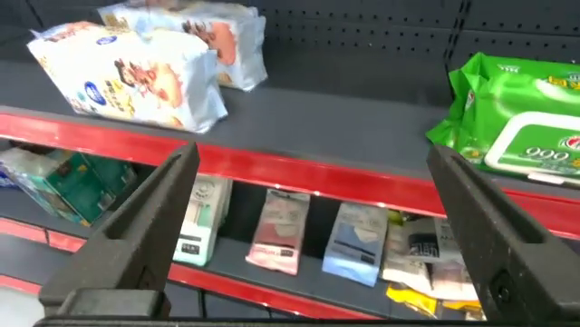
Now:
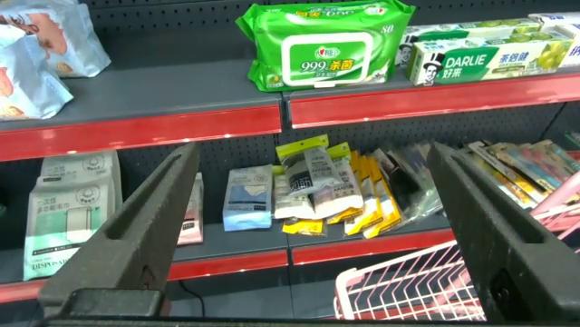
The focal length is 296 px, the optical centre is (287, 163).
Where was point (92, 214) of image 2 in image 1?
[202, 210]
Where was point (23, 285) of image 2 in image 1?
hidden
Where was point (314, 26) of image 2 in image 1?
[577, 106]
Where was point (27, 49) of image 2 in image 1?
[205, 65]
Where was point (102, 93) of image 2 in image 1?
[256, 115]
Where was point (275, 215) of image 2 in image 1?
[383, 275]
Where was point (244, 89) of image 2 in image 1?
[420, 152]
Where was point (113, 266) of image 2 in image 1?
on the gripper
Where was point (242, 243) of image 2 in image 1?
[337, 292]
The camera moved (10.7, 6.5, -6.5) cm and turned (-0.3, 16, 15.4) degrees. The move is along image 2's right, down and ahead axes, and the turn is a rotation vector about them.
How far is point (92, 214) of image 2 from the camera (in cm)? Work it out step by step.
Same point in image 1: (202, 210)
Lens distortion: small
Corrected for the turn = (202, 210) rotated by (0.3, -16, -15.4) degrees = (122, 250)
Shift in y = 250 - 214 = 36 px
Pixels from centre = 250 - 163 = 87 px
Depth = (focal length × move down - pixels from centre × move ahead) / shift = (296 × 6.5 - 87 × (-6.5)) / 36 = (1924 - (-565.5)) / 36 = 2489.5 / 36 = 69.2 cm
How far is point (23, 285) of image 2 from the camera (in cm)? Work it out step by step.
Same point in image 1: hidden, so can't triangulate
Depth by eye ≈ 66.7 cm
